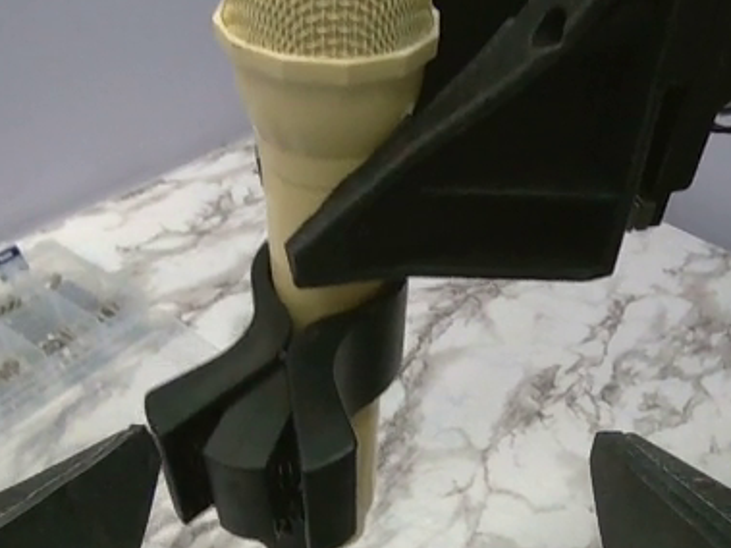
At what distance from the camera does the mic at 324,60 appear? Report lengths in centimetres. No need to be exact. 16 centimetres.
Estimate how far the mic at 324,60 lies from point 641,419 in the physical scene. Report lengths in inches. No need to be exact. I'd say 21 inches.
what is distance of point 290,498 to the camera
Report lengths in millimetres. Looks like 181 millimetres.
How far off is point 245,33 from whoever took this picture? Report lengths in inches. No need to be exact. About 6 inches.
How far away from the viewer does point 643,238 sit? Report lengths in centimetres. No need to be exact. About 83 centimetres.
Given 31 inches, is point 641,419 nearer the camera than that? yes
